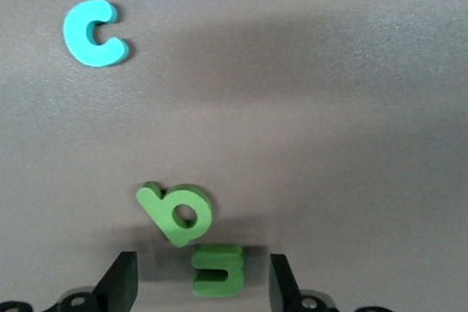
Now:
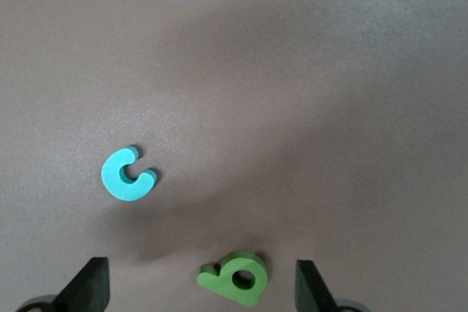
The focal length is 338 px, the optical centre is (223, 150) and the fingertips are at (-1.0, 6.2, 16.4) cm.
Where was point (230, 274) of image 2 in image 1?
[174, 204]
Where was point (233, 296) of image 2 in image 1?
[167, 228]
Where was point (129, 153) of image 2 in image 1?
[105, 8]
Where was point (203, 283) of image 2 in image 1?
[141, 199]
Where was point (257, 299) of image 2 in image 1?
[190, 241]
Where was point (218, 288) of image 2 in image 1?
[154, 213]
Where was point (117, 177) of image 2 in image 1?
[81, 32]
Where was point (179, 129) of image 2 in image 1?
[174, 6]
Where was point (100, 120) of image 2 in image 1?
out of view
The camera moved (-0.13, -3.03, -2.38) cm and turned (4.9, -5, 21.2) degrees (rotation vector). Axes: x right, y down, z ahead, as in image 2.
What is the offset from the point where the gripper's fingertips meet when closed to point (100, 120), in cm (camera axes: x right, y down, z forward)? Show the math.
Match in image 1: out of view, so can't triangulate
Depth by eye ≈ 16.3 cm
Right of the camera = (x - centre x) * depth / focal length = (100 - 223) * 16.3 / 338 = -5.9 cm
Down from the camera = (y - centre y) * depth / focal length = (120 - 150) * 16.3 / 338 = -1.4 cm
Offset = (right, down, depth) - fingertips = (-5.9, -1.4, 16.3) - (-1.0, 6.2, 16.4) = (-4.9, -7.6, -0.1) cm
Would closing now pinch that exact spot? no
